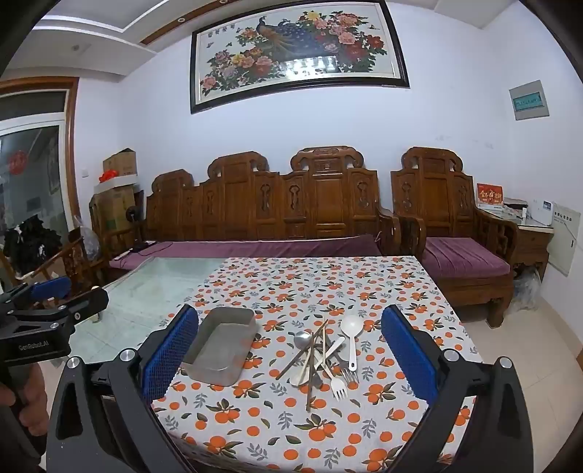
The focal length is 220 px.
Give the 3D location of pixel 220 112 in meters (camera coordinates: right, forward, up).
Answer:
(-0.582, 1.567, 1.113)

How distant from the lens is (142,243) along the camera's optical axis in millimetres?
1834

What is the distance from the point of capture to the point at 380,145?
4.616ft

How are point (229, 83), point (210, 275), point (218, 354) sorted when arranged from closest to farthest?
1. point (218, 354)
2. point (210, 275)
3. point (229, 83)

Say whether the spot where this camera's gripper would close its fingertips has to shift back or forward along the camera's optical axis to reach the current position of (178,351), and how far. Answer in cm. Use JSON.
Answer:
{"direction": "back", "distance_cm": 4.4}

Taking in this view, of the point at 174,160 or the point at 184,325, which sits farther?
the point at 174,160

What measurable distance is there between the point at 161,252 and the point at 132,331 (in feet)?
3.888

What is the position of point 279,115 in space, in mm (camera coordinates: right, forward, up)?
(-79, 1493, 985)

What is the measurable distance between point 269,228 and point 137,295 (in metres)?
1.073

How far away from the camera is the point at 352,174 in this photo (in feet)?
4.855

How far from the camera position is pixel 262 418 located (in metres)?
0.298

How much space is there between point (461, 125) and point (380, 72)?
748mm

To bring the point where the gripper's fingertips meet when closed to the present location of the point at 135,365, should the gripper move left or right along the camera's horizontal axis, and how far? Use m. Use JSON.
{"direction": "left", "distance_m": 0.059}

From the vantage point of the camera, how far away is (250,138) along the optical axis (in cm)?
159.3

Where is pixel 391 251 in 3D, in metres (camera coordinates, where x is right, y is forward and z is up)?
(0.470, 0.963, -0.027)

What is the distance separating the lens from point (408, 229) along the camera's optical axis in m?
1.077

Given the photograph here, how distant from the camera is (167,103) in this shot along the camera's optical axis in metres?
1.614

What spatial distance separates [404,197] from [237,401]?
5.066ft

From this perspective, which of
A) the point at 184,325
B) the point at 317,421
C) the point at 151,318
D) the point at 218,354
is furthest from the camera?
the point at 151,318

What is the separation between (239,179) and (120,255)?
121.5cm

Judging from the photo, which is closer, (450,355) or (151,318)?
(450,355)

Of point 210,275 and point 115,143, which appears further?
point 115,143

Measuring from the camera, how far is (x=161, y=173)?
6.085ft

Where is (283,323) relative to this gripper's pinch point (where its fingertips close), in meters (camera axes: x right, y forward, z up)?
(-0.018, 0.428, -0.165)

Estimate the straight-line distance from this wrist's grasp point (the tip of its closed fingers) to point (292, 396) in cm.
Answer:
31.9

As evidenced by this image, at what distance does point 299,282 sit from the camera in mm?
766

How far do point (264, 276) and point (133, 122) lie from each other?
7.821 ft
